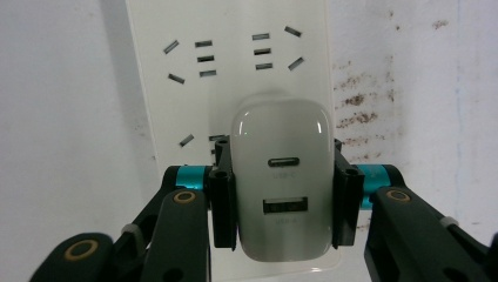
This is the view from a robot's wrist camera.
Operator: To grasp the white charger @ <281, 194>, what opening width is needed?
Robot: 1.2 in
